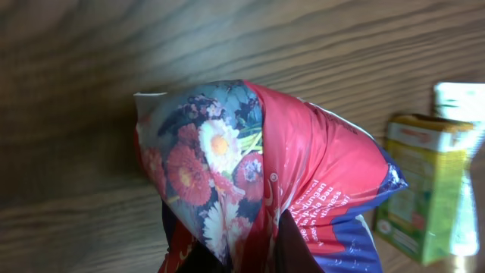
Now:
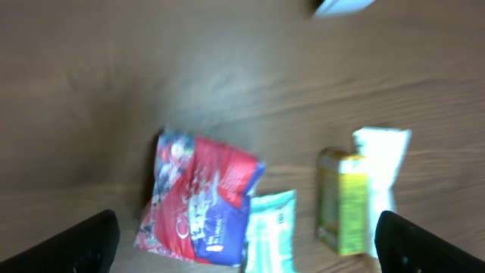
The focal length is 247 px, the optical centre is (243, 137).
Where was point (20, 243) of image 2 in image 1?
out of view
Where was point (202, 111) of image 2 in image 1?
[220, 55]
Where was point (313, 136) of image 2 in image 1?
[383, 94]
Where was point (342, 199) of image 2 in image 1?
[437, 190]
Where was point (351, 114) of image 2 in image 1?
[434, 59]
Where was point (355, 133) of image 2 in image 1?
[437, 88]
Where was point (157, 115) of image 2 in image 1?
[137, 65]
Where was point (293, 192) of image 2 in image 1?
hidden
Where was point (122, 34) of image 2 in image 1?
out of view
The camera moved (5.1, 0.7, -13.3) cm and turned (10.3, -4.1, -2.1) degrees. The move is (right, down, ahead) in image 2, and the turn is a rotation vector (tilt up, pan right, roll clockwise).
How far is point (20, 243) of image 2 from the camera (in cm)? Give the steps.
Match in image 1: out of view, so can't triangulate
Depth ~ 27.8 cm
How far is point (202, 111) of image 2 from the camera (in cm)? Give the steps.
Match in image 1: (220, 55)
Lens distortion: small
Corrected for the turn = (220, 55) rotated by (-10.3, 4.1, 2.1) degrees = (240, 102)
Shift in x = 240 - 202 = 38 px
Pixels from centre = 240 - 243 = -3 px
Depth = (focal length * move right - pixels from centre * move ahead) / shift = (247 * 5.1 - (-3) * (-13.3)) / 38 = (1259.7 - 39.9) / 38 = 1219.8 / 38 = 32.1 cm
